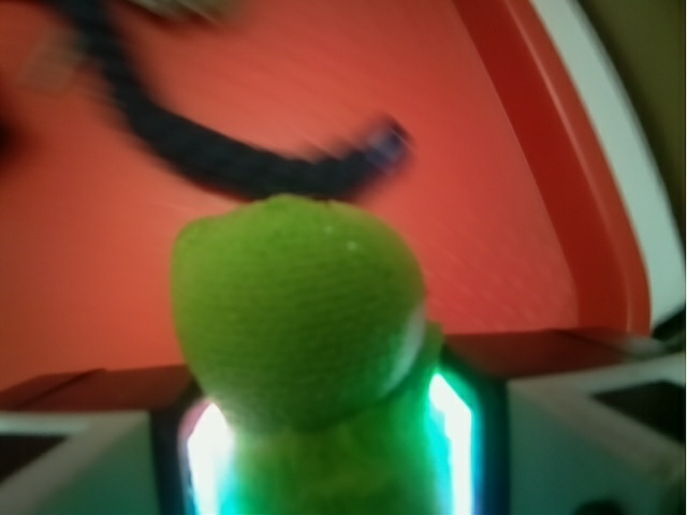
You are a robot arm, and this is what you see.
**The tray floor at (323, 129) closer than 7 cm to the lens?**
no

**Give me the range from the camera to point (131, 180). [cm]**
12.2 cm

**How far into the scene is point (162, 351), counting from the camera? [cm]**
11.9 cm

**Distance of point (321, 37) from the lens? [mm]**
132 mm

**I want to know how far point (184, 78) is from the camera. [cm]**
12.6 cm

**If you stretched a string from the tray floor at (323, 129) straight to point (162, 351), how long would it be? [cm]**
9.7 cm

